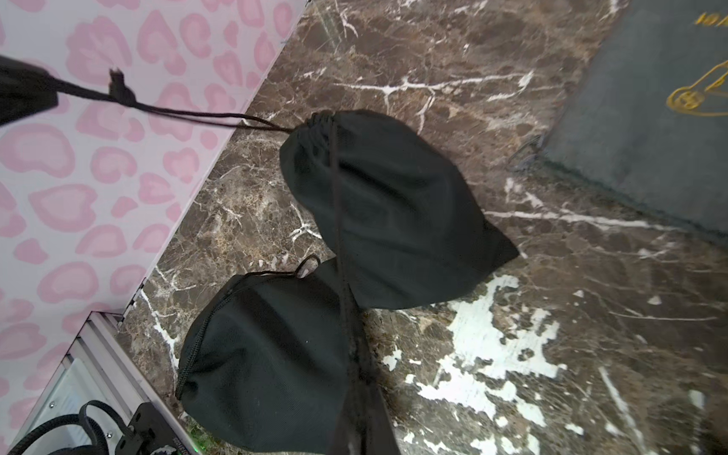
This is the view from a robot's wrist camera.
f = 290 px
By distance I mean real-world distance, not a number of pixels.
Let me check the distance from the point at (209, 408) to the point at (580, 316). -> Around 34.8 centimeters
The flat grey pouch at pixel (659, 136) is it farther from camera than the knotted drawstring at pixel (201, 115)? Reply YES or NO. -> NO
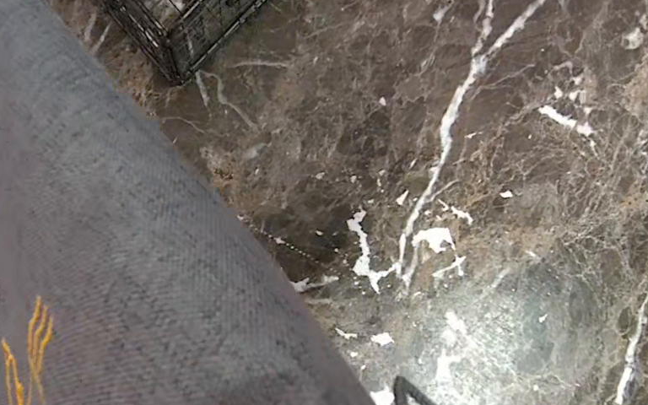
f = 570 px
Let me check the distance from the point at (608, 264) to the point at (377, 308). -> Around 16.2 centimeters
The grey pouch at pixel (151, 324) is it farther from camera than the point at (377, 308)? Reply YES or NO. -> NO
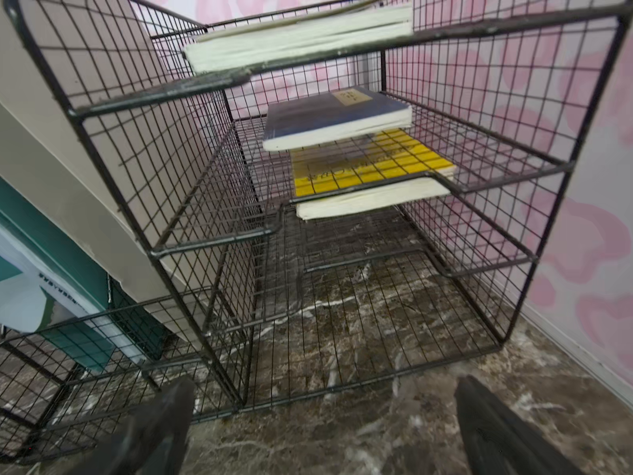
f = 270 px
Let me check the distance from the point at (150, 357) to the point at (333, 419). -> Around 18.4 centimeters
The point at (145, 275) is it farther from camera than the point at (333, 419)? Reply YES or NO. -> YES
